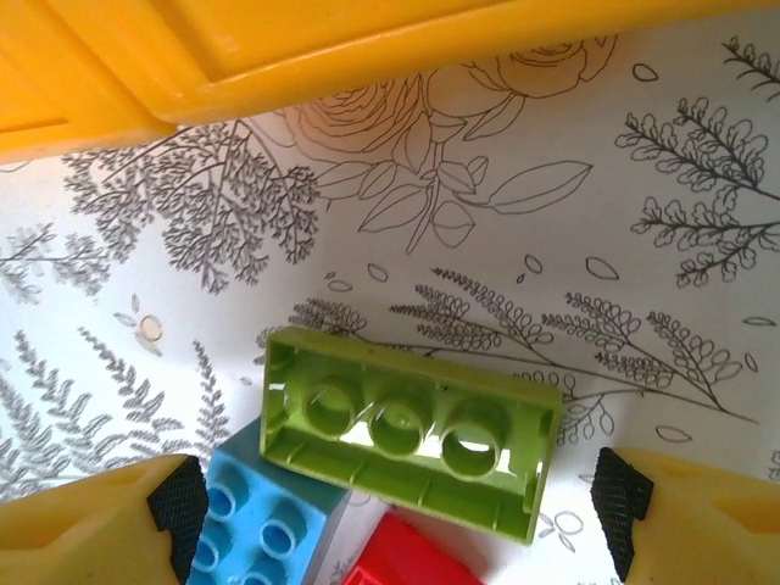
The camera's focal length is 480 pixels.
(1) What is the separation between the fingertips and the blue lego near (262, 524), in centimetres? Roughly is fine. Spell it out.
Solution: Four centimetres
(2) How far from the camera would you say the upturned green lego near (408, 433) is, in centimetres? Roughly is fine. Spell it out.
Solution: Eleven centimetres
